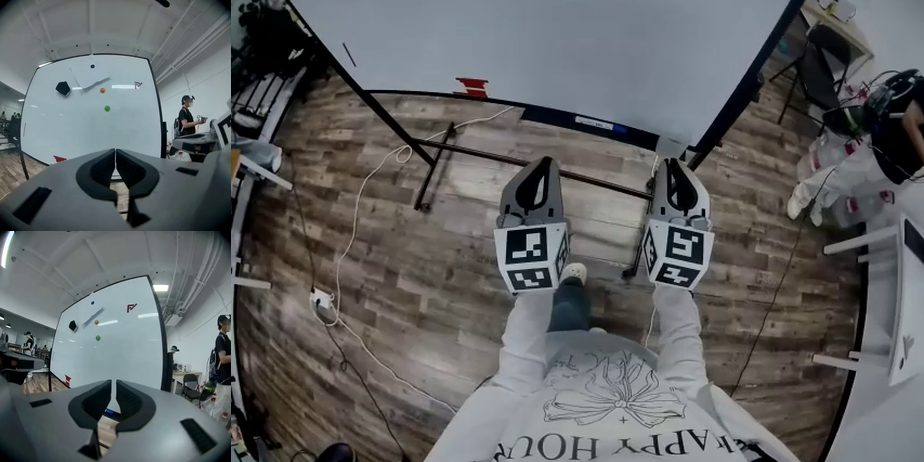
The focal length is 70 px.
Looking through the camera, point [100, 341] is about 395 mm away.
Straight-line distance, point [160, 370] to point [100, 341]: 339 mm.
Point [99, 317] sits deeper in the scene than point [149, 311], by 133 mm.
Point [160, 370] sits 242 mm from the camera.
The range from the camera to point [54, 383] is 1715 mm.
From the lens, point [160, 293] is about 1983 mm away.
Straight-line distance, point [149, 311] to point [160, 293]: 2957 mm.
